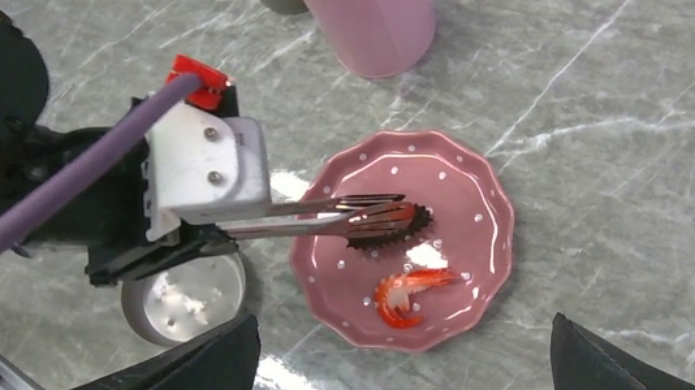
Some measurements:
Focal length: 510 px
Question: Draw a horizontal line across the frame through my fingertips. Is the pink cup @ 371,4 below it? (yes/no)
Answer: No.

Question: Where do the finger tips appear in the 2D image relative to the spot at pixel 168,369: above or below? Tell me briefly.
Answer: In the 2D image, the finger tips are above the spot at pixel 168,369.

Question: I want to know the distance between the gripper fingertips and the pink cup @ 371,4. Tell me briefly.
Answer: Measured from the fingertips, the pink cup @ 371,4 is 0.338 meters away.

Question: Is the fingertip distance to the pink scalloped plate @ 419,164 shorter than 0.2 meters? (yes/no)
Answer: No.

